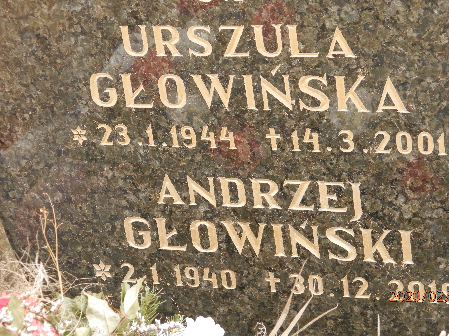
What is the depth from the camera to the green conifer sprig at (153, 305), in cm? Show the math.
Edge pixels: (161, 289), (144, 321)
Actual size parallel to the image plane ≈ 5.0 cm
Apparent size = √((161 − 144)² + (321 − 289)²) = 36 px
Focal length ≈ 1520 px
Depth = focal length × actual size ÷ apparent size = 1520 × 5.0 ÷ 36 = 211.1 cm
